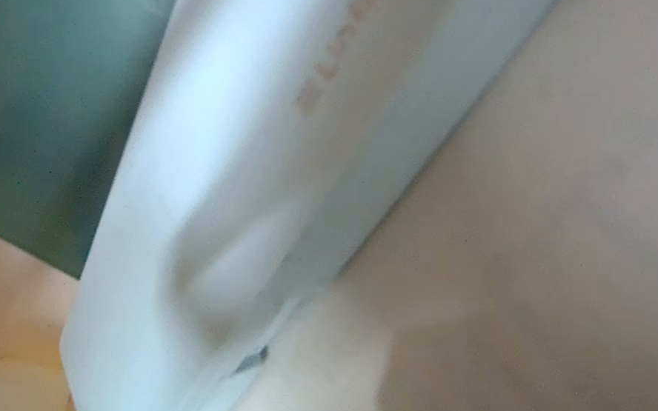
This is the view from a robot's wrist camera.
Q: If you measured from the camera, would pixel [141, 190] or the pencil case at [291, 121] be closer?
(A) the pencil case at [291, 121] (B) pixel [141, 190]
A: A
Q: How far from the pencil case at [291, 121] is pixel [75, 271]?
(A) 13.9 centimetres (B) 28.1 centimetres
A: A
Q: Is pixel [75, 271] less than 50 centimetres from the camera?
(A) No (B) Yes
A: B
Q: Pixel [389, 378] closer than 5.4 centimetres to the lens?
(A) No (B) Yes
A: A
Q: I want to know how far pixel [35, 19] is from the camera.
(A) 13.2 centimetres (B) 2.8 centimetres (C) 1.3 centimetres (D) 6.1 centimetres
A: A
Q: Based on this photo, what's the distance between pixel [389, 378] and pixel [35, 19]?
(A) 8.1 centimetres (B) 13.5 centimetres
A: B
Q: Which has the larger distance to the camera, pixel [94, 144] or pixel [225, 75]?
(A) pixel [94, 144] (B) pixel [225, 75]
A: A
